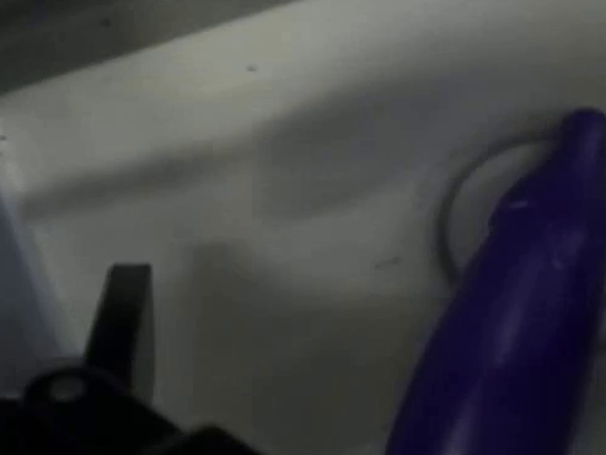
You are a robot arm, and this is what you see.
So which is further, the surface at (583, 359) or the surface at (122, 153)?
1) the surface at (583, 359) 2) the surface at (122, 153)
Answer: 2
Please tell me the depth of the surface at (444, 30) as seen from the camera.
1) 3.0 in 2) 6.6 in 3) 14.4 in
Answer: 2
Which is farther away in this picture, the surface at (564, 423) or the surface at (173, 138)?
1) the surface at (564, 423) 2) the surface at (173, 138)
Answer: 2
